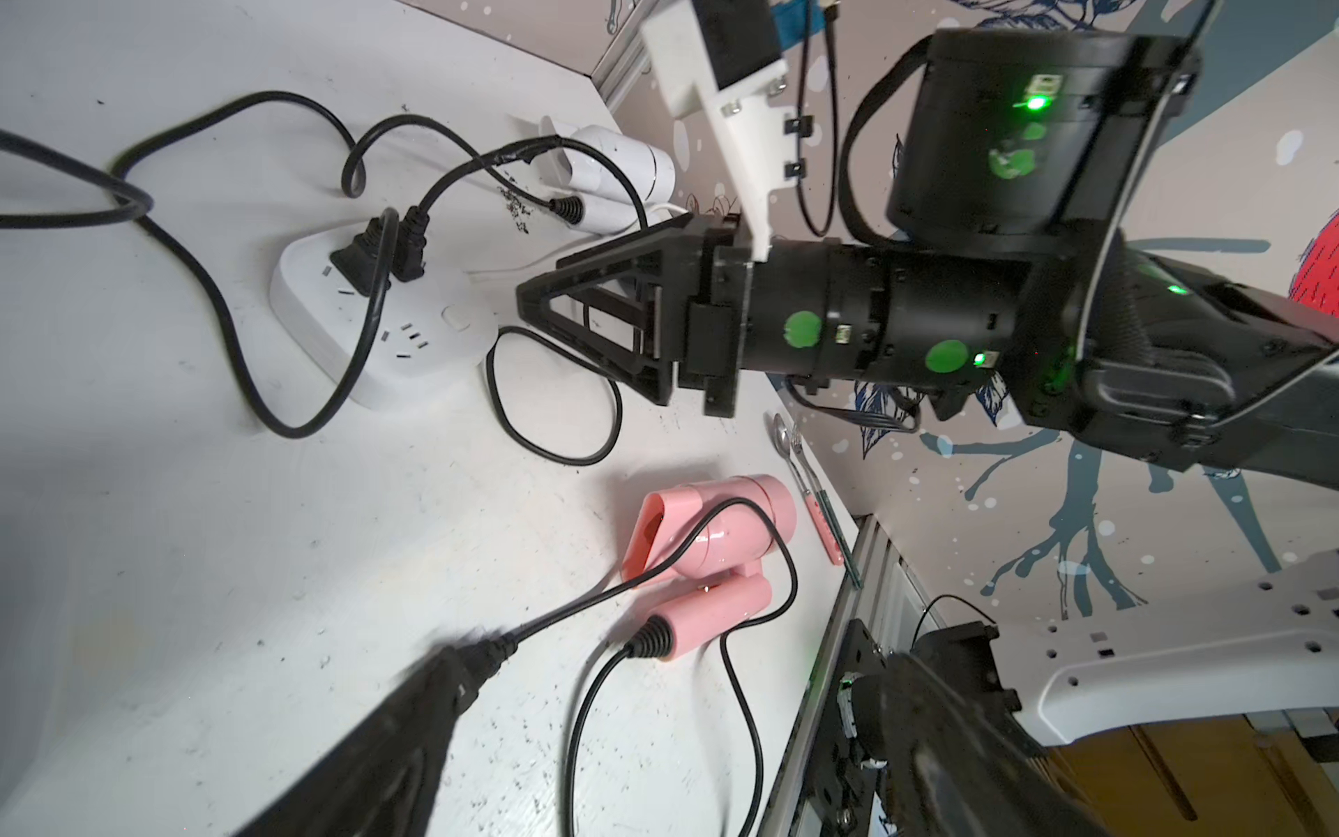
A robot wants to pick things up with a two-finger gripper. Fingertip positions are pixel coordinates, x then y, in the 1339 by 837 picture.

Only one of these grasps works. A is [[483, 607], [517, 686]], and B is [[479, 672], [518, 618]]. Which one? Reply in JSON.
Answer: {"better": "A", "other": "finger_hits_object"}

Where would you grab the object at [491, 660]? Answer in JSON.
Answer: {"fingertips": [[478, 612], [520, 674]]}

